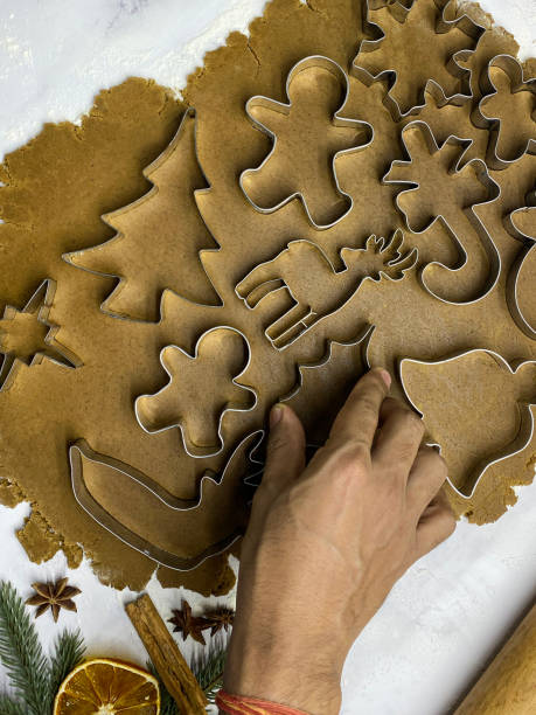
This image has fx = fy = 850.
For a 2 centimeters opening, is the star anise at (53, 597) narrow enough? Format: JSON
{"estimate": false}

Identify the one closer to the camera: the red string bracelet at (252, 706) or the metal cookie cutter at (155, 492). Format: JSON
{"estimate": "red string bracelet"}

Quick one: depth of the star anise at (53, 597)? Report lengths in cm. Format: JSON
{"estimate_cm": 46}

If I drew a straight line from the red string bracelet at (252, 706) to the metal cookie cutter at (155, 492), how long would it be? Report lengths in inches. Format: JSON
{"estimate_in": 5}

